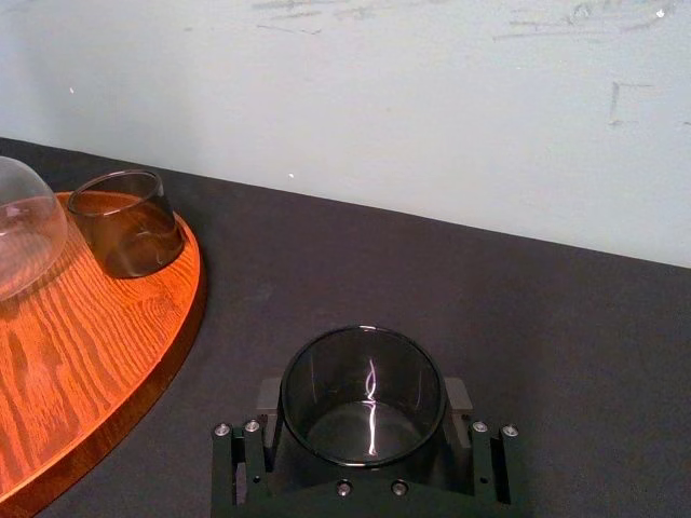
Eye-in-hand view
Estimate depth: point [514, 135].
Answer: Around 30.8 centimetres
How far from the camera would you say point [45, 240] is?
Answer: Around 32.1 centimetres
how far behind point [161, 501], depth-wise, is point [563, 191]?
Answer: Around 12.1 centimetres
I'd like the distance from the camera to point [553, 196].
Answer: Around 32.0 centimetres
